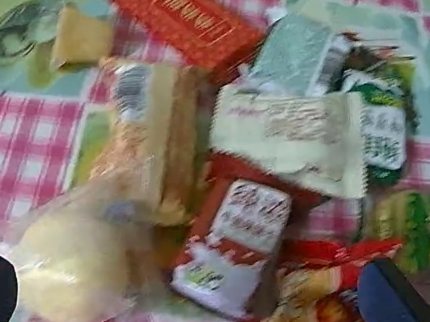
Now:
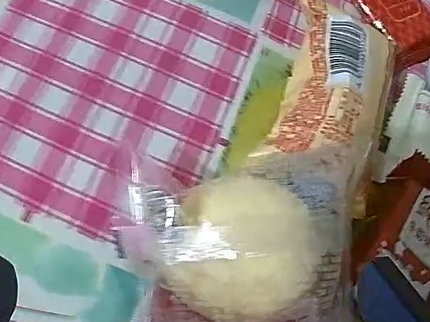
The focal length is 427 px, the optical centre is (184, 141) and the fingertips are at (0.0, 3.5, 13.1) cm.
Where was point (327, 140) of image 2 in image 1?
[118, 168]
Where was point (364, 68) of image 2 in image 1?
[145, 99]
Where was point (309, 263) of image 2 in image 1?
[97, 265]
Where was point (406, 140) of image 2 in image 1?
[222, 144]
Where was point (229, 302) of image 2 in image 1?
[52, 309]
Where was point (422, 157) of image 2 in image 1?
[224, 154]
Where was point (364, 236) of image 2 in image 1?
[186, 237]
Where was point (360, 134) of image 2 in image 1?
[148, 155]
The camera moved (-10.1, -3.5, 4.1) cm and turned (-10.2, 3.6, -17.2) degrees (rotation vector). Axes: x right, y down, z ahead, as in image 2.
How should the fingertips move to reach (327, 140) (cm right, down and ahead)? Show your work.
Same point in image 1: (118, 168)
Lens distortion: small
Corrected for the turn = (118, 168) rotated by (10.2, -3.6, 17.2) degrees = (96, 67)
Parallax in x = 96 - 327 = -231 px
Pixels from centre = 96 - 184 = -88 px
Depth = (focal length · move right - pixels from centre · move ahead) / parallax = (427 · (-10.1) - (-88) · 4.1) / (-231) = (-4312.7 - (-360.8)) / (-231) = -3951.9 / (-231) = 17.1 cm
Right of the camera ≈ 6.0 cm
Down from the camera ≈ 0.0 cm
From the fingertips = (right, down, depth) - fingertips = (6.0, 0.0, 17.1) - (0.0, 3.5, 13.1) = (6.0, -3.5, 4.0) cm
Between the fingers? no
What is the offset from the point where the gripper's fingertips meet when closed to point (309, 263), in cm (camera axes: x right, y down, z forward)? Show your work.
Same point in image 1: (97, 265)
Lens distortion: large, but it mostly cancels out here
Corrected for the turn = (97, 265) rotated by (10.2, -3.6, 17.2) degrees = (51, 154)
Parallax in x = 51 - 309 = -258 px
Pixels from centre = 51 - 184 = -133 px
Depth = (focal length · move right - pixels from centre · move ahead) / parallax = (427 · (-10.1) - (-133) · 4.1) / (-258) = (-4312.7 - (-545.3)) / (-258) = -3767.4 / (-258) = 14.6 cm
Right of the camera ≈ 4.5 cm
Down from the camera ≈ 4.4 cm
From the fingertips = (right, down, depth) - fingertips = (4.5, 4.4, 14.6) - (0.0, 3.5, 13.1) = (4.5, 0.9, 1.5) cm
Between the fingers? maybe
